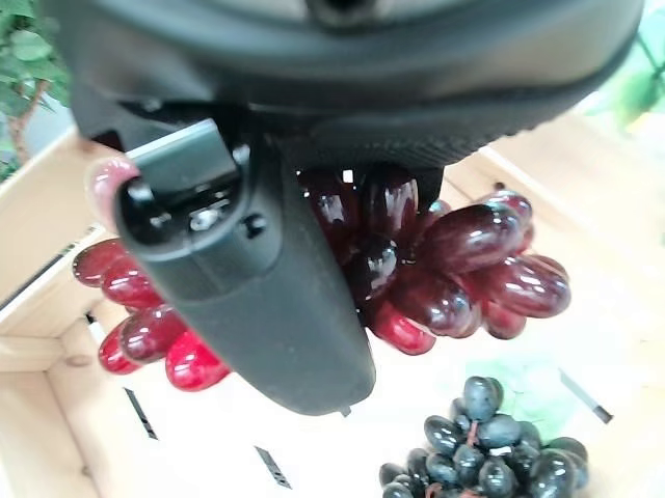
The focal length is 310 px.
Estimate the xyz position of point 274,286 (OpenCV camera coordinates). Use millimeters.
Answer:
(-10, 5, 53)

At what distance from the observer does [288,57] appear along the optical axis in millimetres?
43

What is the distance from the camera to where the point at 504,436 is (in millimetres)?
174

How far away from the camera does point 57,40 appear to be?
1.59 inches

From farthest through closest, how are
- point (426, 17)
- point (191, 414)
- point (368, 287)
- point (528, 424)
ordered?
point (191, 414) → point (528, 424) → point (368, 287) → point (426, 17)

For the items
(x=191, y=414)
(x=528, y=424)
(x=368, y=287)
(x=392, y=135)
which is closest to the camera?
(x=392, y=135)

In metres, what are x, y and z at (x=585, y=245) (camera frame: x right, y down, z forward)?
(0.149, -0.007, 0.185)

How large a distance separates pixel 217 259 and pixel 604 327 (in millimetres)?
237

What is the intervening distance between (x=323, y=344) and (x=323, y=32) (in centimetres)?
5.3

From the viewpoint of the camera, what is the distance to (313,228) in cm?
6.2

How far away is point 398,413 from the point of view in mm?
209

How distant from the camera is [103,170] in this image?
0.068 m

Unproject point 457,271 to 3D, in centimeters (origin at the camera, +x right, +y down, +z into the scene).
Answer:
(3.6, 0.4, 9.0)

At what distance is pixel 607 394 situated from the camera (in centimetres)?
18.3

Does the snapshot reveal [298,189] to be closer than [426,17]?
No

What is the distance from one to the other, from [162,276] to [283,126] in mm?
33

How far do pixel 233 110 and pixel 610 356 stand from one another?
242mm

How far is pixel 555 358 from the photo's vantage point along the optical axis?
0.193 metres

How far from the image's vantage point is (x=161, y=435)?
24.2cm

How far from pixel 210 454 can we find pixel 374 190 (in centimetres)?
24.1

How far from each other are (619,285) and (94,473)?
0.383 meters

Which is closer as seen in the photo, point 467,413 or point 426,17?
point 426,17

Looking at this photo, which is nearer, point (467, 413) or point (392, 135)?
point (392, 135)
